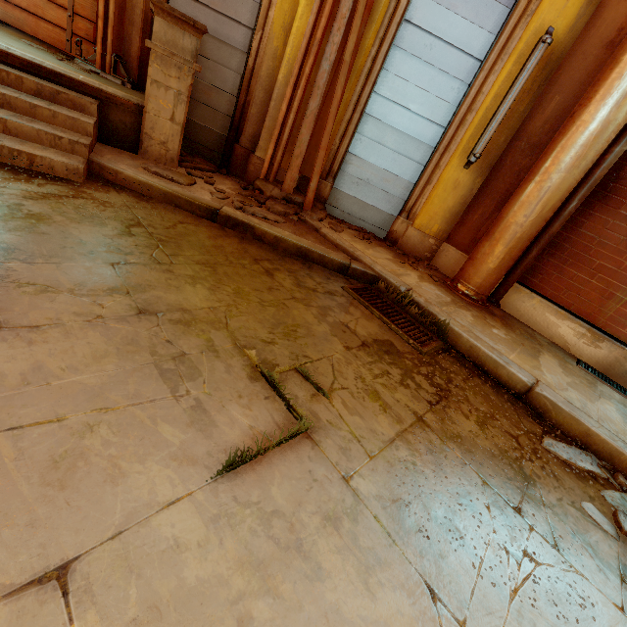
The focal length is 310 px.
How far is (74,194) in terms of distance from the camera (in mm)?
2705

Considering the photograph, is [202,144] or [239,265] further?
[202,144]

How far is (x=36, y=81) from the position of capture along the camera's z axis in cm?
306

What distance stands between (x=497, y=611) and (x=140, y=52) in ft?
21.7

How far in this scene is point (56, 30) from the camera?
428 cm

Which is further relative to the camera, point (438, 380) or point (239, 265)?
point (239, 265)

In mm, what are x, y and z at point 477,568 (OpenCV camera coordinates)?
(730, 1135, 1395)

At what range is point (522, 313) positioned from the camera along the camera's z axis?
15.0ft

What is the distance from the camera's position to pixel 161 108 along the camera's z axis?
12.0 feet

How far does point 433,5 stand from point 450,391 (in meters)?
4.78

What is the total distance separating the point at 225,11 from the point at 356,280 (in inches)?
160

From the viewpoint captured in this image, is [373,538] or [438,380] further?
[438,380]

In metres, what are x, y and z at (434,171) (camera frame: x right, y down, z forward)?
(1.84, -2.15, 4.77)

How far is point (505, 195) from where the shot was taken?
446cm

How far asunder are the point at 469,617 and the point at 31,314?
233 cm

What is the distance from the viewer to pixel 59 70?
322 centimetres

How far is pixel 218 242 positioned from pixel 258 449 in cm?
226

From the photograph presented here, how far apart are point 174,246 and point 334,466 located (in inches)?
85.1

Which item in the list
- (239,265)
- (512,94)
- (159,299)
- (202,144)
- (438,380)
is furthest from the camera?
(202,144)

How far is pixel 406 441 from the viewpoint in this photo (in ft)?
6.13

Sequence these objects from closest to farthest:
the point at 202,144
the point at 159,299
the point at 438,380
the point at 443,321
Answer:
1. the point at 159,299
2. the point at 438,380
3. the point at 443,321
4. the point at 202,144

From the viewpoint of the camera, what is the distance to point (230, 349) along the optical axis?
1909 millimetres

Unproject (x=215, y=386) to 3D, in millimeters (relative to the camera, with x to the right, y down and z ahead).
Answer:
(-513, 380, 1633)
